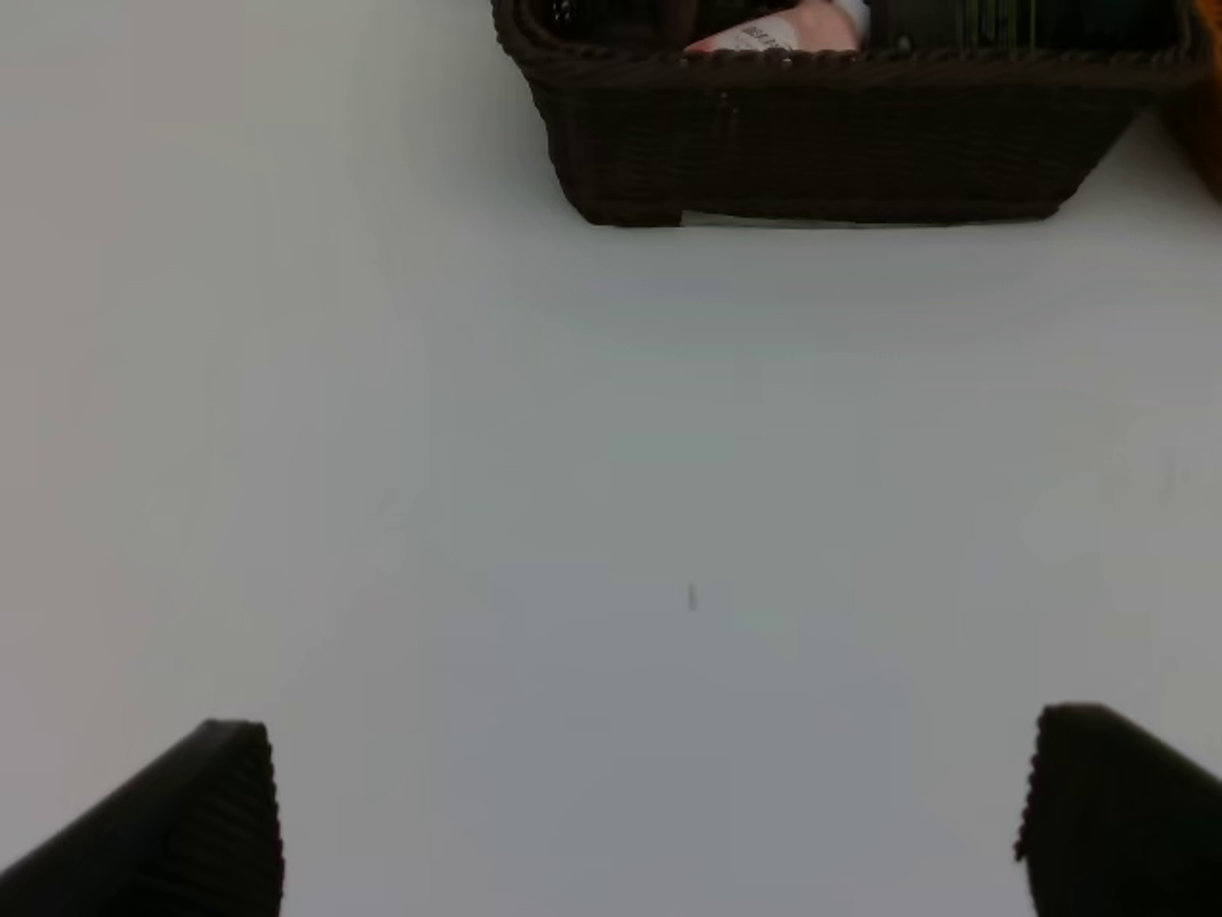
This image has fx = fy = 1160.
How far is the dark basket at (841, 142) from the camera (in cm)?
47.1
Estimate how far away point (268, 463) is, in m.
0.44
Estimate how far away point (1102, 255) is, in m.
0.54
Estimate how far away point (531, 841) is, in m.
0.36
